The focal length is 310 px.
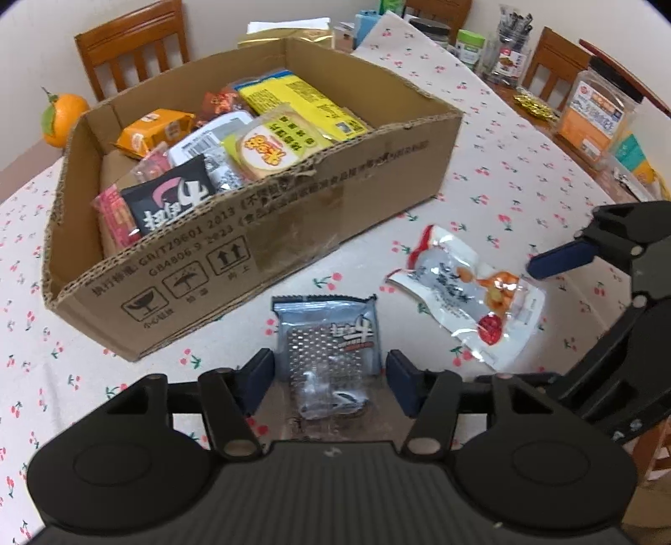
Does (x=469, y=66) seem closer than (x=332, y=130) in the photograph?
No

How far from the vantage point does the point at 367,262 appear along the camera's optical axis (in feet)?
0.657

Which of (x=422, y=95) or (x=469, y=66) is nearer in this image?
(x=422, y=95)

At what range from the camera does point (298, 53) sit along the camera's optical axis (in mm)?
280

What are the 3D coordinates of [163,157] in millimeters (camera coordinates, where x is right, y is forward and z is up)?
(-122, 191, 90)

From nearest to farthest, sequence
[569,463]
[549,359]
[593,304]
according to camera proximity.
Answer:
[569,463], [549,359], [593,304]

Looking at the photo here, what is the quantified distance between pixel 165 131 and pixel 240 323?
0.189 metres

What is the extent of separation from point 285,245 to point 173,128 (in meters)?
0.177

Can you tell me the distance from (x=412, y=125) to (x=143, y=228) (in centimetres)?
15.9

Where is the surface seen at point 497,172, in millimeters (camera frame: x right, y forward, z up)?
(162, 262, 107)

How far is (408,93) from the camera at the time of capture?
0.196 metres

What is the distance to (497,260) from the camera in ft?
0.676

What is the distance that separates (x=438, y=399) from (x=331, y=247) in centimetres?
13.2

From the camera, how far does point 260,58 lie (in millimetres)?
282

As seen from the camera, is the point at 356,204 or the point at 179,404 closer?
the point at 179,404

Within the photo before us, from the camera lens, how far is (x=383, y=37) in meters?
0.382

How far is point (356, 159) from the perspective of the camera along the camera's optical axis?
0.474 feet

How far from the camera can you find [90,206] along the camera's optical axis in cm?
18.4

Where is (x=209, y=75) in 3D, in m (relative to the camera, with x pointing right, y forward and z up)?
(-0.132, 0.265, 0.223)

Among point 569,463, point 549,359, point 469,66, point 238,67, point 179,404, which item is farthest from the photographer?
point 469,66

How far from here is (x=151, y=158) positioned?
189mm

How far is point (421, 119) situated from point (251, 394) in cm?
16.1

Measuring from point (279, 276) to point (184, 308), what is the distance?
0.060 metres
